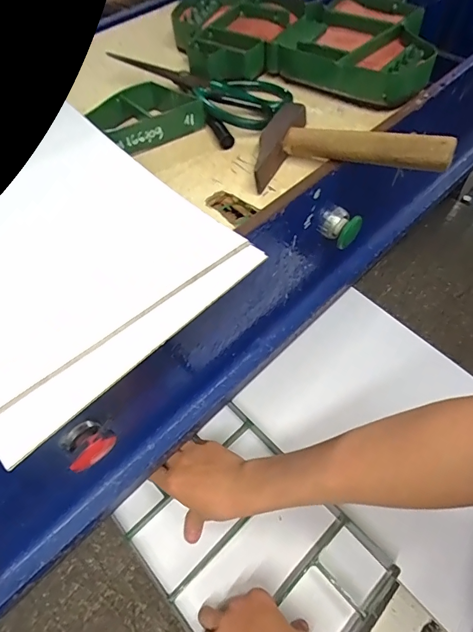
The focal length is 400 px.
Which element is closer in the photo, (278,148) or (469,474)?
(469,474)

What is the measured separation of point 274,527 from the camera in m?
0.493

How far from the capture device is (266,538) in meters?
0.487

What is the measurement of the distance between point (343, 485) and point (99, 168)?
13.62 inches

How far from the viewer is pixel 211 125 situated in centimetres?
42.0

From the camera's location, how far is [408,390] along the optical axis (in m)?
0.615

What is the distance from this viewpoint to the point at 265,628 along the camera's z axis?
37.5cm

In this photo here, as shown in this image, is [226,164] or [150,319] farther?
[226,164]

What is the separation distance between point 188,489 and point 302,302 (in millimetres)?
255

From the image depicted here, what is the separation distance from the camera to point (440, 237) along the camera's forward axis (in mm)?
761

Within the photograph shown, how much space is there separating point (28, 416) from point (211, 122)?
1.099ft

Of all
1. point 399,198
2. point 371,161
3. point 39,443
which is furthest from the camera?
point 399,198

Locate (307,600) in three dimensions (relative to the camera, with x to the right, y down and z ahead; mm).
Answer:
(80, 320, 457)

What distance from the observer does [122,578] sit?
0.475 metres

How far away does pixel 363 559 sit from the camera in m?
0.475

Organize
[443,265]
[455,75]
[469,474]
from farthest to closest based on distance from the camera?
[443,265]
[455,75]
[469,474]

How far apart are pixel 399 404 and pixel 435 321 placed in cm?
15.5

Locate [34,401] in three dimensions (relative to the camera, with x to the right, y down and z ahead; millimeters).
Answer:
(-109, 46, 219)

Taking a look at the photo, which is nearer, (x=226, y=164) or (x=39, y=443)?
(x=39, y=443)

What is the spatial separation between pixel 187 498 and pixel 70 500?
0.392 ft

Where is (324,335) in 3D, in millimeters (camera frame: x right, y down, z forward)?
(145, 32, 665)

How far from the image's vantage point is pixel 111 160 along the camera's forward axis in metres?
0.353

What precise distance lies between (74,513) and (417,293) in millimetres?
598
